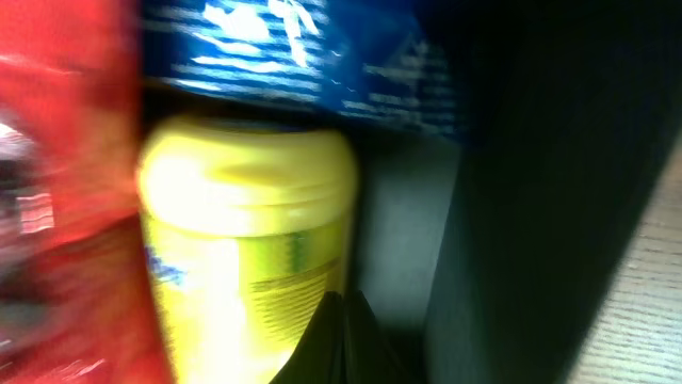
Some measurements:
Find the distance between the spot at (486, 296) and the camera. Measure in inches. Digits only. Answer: 3.9
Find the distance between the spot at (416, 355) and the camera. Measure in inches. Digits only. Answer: 6.3
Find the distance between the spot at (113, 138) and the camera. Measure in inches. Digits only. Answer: 2.7
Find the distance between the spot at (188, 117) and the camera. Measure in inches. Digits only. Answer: 3.4
